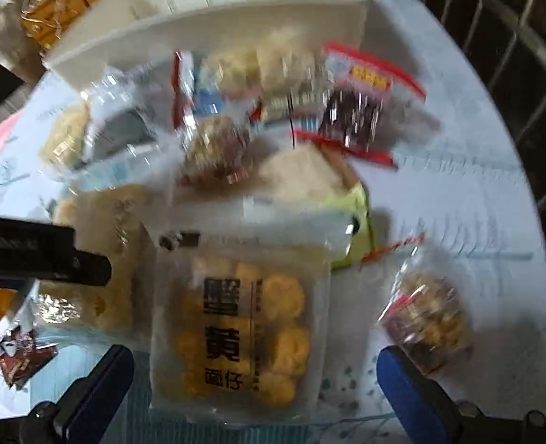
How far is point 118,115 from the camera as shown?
0.184m

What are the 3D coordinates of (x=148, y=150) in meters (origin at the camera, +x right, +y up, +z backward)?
(-0.101, 0.062, -0.219)

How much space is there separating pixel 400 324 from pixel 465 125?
192mm

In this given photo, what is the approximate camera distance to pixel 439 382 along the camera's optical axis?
133 mm

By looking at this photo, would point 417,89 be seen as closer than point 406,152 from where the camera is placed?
Yes

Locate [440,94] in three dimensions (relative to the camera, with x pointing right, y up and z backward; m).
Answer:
(0.161, 0.129, -0.227)

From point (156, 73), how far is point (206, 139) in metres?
0.092

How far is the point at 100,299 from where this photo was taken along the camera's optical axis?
0.513 feet

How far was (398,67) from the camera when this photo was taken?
243 mm

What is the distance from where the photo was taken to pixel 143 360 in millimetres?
155

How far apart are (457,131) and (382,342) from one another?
0.618 ft

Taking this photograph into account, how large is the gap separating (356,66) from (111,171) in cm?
21.2

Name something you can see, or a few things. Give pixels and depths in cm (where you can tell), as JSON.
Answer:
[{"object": "white bin", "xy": [236, 8]}, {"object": "yellow cookie bag", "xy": [240, 330], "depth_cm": 12.2}]

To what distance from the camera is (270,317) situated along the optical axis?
0.124 meters

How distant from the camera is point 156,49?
0.672 feet

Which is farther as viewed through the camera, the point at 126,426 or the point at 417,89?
the point at 417,89

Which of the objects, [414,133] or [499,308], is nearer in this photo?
[499,308]

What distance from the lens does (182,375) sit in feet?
0.409
